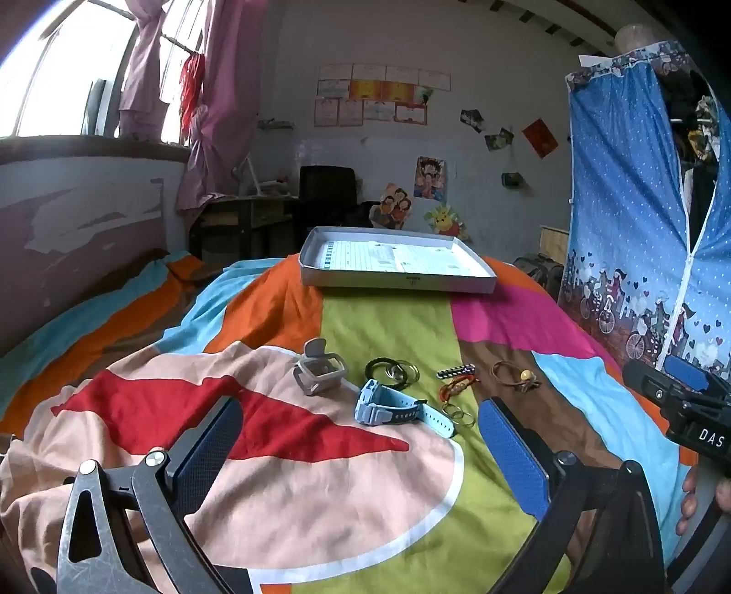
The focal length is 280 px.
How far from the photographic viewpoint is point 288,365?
331 mm

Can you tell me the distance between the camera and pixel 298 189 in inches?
82.67

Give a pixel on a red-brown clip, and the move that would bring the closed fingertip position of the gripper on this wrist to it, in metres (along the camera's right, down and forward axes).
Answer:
[452, 389], offset (0.120, 0.059, 0.223)

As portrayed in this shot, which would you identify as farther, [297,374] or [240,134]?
[240,134]

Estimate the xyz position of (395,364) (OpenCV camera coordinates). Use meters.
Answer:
(0.046, 0.063, 0.379)

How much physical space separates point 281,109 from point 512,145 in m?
2.052

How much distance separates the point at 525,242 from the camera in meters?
2.235

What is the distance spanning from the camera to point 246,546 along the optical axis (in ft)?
0.445

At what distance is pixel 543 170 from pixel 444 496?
9.328ft

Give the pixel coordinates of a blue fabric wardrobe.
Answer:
(640, 228)

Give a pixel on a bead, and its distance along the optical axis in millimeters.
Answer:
(516, 379), 351 millimeters

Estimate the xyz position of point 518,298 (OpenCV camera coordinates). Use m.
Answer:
(0.310, -0.040, 0.496)

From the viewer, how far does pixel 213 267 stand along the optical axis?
860 mm

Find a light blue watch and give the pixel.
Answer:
[392,406]

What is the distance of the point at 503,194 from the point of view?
2.085 m

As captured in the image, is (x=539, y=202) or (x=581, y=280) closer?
(x=581, y=280)

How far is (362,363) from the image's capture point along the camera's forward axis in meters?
0.378

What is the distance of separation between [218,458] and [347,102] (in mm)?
2554

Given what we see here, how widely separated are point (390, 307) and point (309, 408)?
235 mm

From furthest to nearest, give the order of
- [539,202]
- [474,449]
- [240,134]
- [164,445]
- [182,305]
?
1. [539,202]
2. [240,134]
3. [182,305]
4. [474,449]
5. [164,445]

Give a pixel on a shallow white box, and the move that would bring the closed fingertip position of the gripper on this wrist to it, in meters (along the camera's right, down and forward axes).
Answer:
[397, 278], offset (0.057, -0.097, 0.310)

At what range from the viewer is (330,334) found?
16.85 inches
